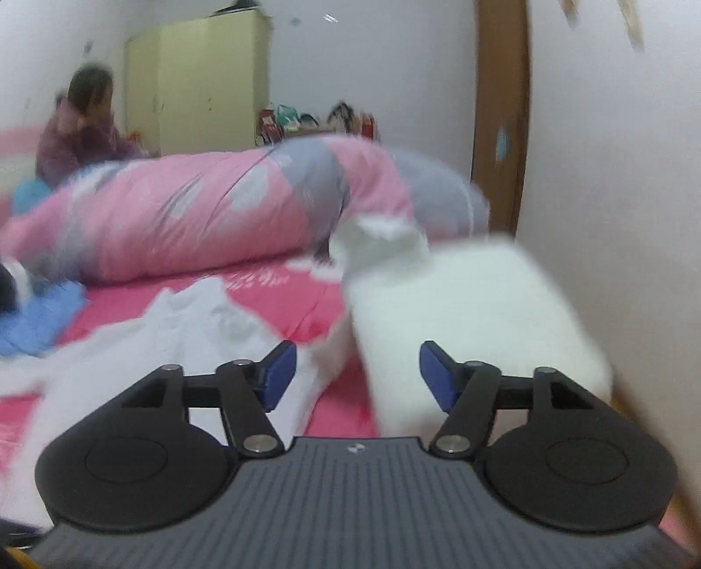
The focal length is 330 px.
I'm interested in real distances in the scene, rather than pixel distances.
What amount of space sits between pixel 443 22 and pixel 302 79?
1.111 metres

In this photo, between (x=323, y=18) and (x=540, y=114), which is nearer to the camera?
(x=540, y=114)

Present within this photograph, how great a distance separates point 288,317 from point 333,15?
2.221 m

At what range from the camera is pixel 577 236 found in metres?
1.149

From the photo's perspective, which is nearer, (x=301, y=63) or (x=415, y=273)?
(x=415, y=273)

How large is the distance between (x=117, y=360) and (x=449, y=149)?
92.63 inches

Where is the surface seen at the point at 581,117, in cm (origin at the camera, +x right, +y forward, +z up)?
(94.4, 102.7, 67.0)

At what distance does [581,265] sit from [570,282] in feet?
0.348

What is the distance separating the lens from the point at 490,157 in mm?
1844

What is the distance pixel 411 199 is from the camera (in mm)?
749

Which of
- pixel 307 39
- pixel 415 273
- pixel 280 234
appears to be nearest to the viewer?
pixel 415 273

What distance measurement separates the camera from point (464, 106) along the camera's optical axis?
2.077 metres

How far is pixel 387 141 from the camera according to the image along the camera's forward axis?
2181 mm

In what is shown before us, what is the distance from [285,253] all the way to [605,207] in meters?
1.142

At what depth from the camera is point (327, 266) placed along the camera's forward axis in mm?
701

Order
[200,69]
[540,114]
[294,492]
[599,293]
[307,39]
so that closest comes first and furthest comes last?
[294,492]
[599,293]
[540,114]
[200,69]
[307,39]

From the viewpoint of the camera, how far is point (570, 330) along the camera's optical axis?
22.1 cm

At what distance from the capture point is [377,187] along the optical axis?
0.744m

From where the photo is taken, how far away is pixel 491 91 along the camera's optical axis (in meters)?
1.759

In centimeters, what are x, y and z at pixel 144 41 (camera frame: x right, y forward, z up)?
(-140.0, 136.3, 153.2)

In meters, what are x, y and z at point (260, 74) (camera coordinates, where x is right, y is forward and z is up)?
(-0.629, 1.738, 1.285)

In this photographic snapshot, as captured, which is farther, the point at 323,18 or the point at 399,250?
the point at 323,18

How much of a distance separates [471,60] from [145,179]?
2287 millimetres
